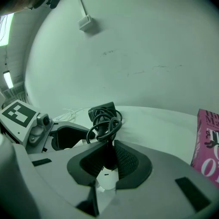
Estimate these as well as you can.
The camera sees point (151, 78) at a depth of 280 mm.
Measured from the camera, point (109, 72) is 338 mm away.
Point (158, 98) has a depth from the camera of 310 mm.
